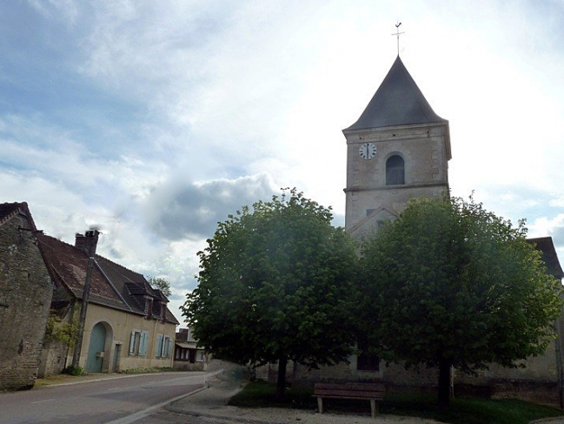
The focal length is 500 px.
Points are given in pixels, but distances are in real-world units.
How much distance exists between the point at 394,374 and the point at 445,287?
23.1 ft

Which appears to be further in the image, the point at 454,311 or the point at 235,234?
the point at 235,234

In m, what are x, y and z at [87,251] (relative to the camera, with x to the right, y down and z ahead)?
(-13.23, 2.66, 33.90)

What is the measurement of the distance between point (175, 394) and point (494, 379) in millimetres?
13641

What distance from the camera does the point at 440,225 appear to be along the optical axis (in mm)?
15210

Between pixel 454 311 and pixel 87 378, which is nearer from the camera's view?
pixel 454 311

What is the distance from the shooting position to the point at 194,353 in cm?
5214

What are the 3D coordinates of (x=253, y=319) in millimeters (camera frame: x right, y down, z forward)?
(-867, 3247, 15051)

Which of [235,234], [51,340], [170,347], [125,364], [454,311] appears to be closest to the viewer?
[454,311]

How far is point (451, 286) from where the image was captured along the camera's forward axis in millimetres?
14142

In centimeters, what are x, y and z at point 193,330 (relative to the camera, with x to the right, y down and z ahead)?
(-287, 384, 1613)

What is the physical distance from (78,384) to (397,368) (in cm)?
1413

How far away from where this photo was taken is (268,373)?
21.6 metres

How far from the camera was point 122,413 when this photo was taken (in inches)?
499

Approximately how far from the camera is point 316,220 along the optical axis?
16594 mm

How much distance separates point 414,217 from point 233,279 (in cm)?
614

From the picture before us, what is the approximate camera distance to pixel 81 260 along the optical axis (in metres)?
32.2

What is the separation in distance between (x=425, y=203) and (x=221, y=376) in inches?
417

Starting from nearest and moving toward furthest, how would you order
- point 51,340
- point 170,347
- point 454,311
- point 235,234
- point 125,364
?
point 454,311 < point 235,234 < point 51,340 < point 125,364 < point 170,347

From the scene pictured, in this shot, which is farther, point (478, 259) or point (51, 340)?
point (51, 340)

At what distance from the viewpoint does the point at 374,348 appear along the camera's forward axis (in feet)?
50.4

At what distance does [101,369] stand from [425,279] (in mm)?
23499

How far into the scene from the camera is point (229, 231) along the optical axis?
55.9ft
